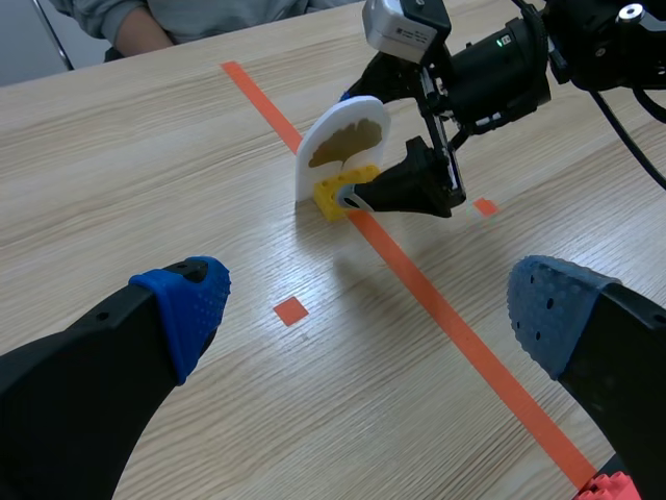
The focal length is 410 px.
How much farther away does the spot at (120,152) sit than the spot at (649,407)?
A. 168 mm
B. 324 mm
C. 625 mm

B

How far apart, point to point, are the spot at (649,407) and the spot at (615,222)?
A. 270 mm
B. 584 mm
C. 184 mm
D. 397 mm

D

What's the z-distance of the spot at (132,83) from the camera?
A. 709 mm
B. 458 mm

B

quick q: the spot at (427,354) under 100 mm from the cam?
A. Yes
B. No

B

